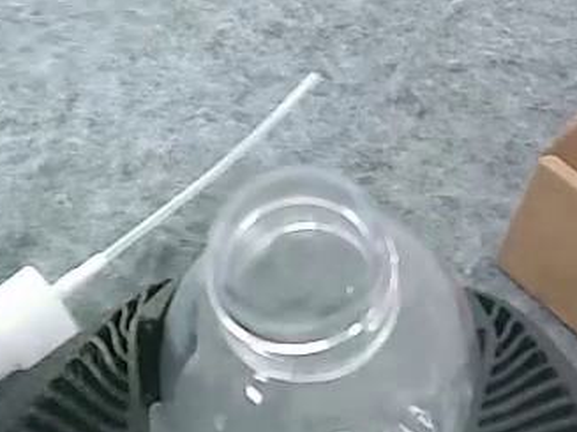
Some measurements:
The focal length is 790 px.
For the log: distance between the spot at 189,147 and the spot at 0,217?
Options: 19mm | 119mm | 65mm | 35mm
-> 65mm
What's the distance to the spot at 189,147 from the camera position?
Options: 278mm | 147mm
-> 278mm
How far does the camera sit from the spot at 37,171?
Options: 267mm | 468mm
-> 267mm
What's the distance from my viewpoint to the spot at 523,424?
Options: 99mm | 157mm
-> 99mm
